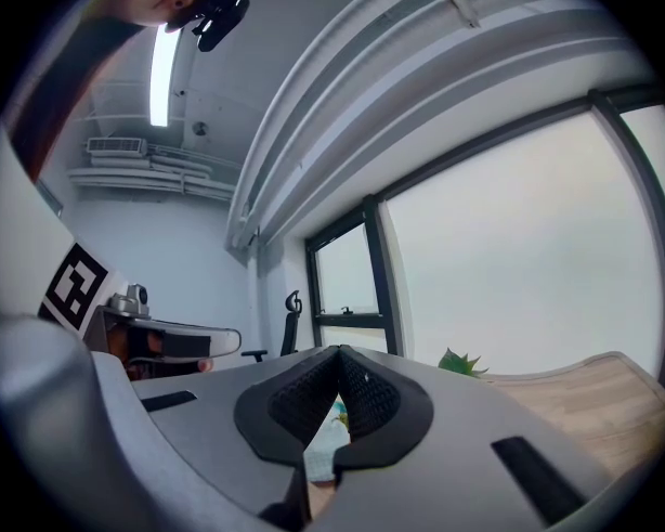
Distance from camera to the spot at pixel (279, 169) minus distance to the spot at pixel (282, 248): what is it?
-66.9 cm.
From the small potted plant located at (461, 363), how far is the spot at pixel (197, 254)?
266.9 cm.
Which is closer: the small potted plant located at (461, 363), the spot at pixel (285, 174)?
The small potted plant located at (461, 363).
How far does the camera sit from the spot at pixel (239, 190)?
115.8 cm.
